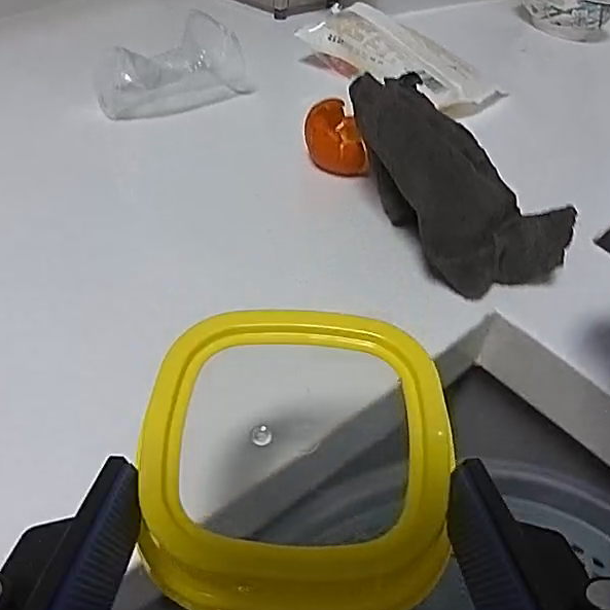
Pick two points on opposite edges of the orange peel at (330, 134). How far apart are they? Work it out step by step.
Actual size ~ 4.6 cm
Opposite edges: (320, 101), (345, 177)
Apparent size = sqrt((345 - 320)**2 + (177 - 101)**2) = 80 px
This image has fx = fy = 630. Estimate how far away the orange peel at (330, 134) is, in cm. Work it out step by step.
Distance from the camera = focal length * actual size / apparent size = 630 * 4.6 / 80 = 36.2 cm
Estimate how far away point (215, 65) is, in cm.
40.1
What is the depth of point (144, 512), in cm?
11.4
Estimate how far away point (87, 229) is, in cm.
30.7
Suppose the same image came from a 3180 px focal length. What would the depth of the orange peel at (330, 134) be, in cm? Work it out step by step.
Distance from the camera = focal length * actual size / apparent size = 3180 * 4.6 / 80 = 182.8 cm
